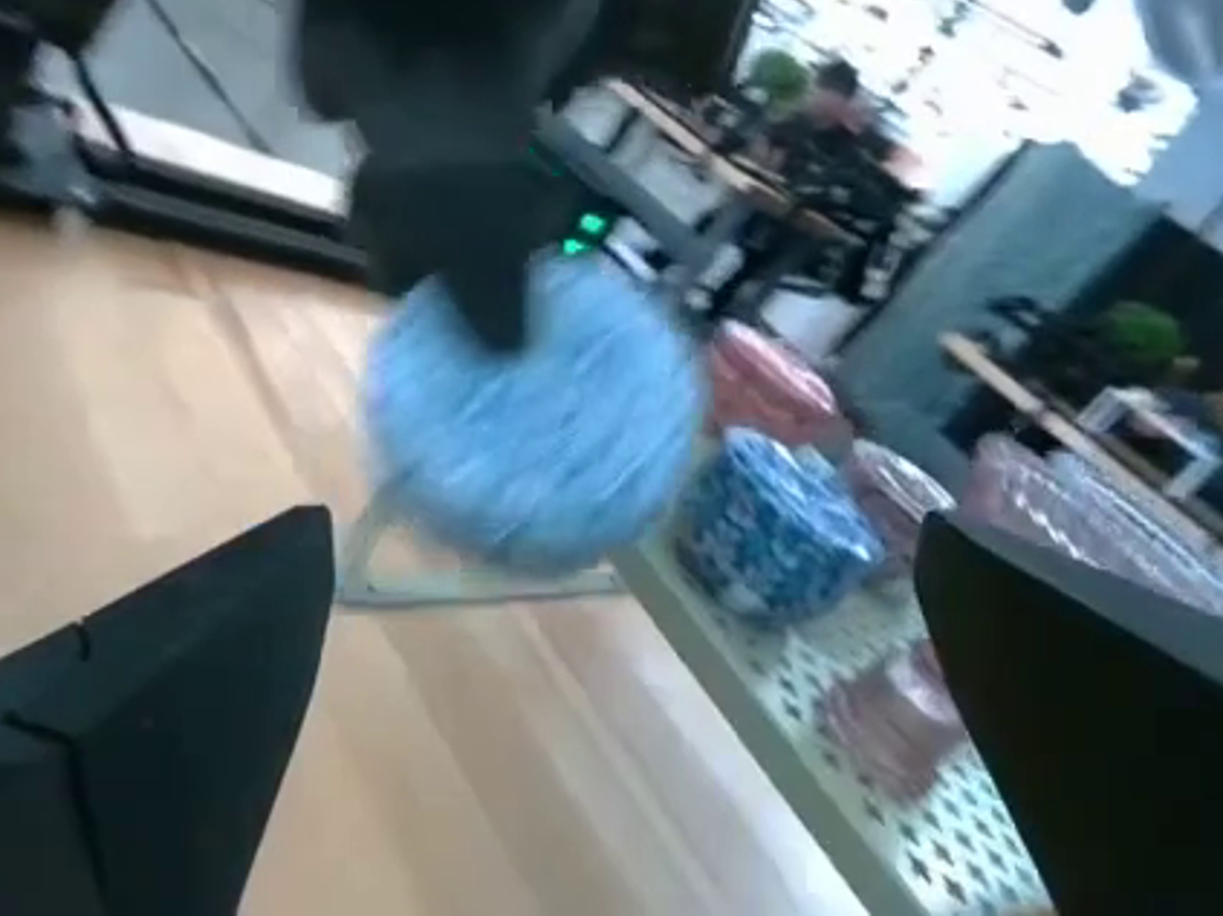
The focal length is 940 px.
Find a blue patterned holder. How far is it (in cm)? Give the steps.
Position in the image: (779, 550)
Opposite edges: (709, 463), (836, 601)
Apparent span = sqrt((836 - 709)^2 + (601 - 463)^2) = 188 px
Real span: about 6.0 cm
Distance from the camera = focal length * real span / apparent span = 940 * 6.0 / 188 = 30.0 cm
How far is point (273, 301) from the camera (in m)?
0.589
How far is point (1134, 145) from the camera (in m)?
4.123
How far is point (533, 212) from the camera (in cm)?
18.1
